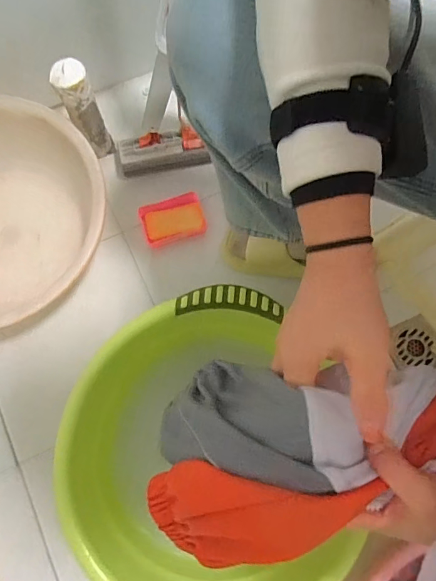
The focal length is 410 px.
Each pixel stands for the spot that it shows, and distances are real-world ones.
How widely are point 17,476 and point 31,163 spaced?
536 mm

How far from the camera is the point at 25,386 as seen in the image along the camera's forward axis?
2.344 feet

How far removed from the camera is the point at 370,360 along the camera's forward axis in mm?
257

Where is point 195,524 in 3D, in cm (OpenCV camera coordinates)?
(-1.8, 18.7, 32.9)

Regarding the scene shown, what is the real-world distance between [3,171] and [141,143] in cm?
25.0

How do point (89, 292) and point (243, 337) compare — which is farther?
point (89, 292)

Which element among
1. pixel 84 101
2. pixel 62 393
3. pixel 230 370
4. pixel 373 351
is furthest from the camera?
pixel 62 393

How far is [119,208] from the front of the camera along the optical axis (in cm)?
77.3

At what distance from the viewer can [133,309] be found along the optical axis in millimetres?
760

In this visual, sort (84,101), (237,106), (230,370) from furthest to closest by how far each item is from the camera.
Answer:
1. (84,101)
2. (230,370)
3. (237,106)

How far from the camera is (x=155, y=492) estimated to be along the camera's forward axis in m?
0.361

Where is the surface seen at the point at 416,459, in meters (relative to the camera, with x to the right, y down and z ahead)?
(0.144, 0.123, 0.298)

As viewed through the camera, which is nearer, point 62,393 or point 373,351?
point 373,351

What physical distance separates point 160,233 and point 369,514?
21.81 inches

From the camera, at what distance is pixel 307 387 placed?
0.282 metres

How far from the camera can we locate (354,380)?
25.6cm

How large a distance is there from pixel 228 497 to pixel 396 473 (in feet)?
0.393

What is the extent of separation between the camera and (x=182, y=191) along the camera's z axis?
2.629ft

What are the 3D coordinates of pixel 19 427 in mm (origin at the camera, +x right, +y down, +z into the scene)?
(-336, 232, 698)

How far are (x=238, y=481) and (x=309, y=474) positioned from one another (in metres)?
0.056

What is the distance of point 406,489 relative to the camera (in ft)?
0.912

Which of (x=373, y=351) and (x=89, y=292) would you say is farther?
(x=89, y=292)

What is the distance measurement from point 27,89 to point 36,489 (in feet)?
2.286
